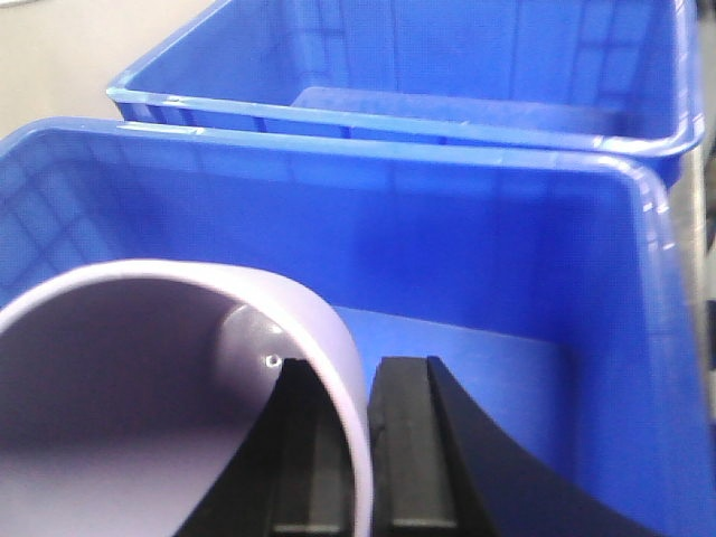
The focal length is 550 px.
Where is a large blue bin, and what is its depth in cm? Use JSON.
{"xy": [585, 75], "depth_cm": 57.9}
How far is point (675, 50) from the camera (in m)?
0.38
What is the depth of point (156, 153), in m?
0.38
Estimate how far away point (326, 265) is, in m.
0.41
